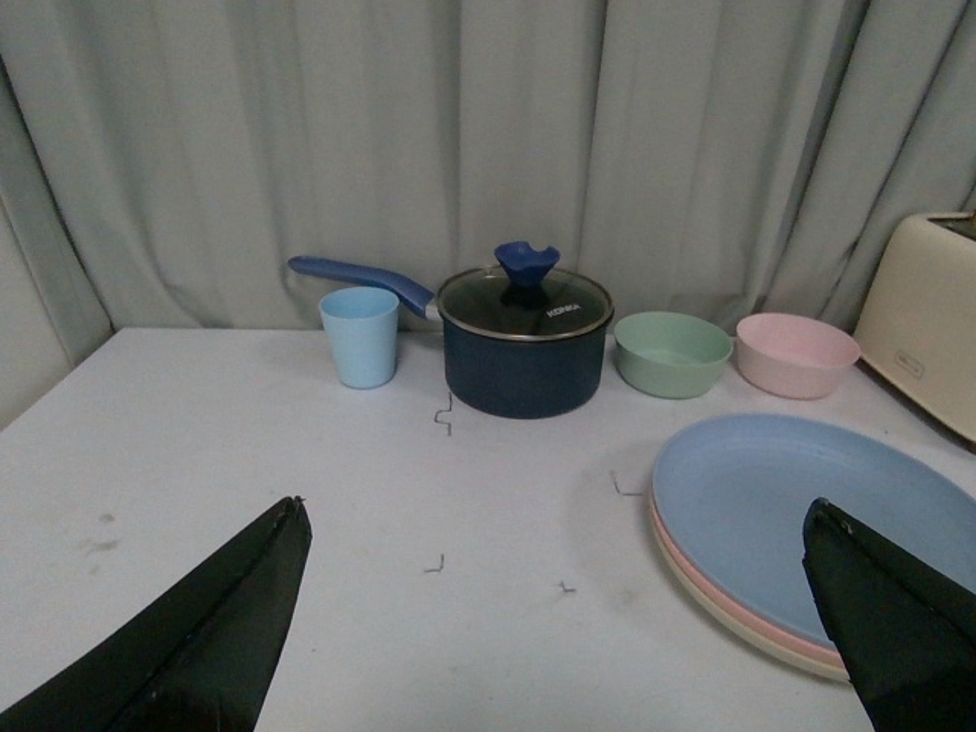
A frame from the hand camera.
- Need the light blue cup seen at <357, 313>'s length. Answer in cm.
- 10.2 centimetres.
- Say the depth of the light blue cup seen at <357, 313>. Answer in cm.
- 61.8 centimetres.
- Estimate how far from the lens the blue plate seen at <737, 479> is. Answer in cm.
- 47.9 centimetres.
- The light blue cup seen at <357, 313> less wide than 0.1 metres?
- Yep.
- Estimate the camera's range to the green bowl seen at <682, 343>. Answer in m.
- 0.667 metres.
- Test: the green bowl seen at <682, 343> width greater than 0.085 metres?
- Yep.
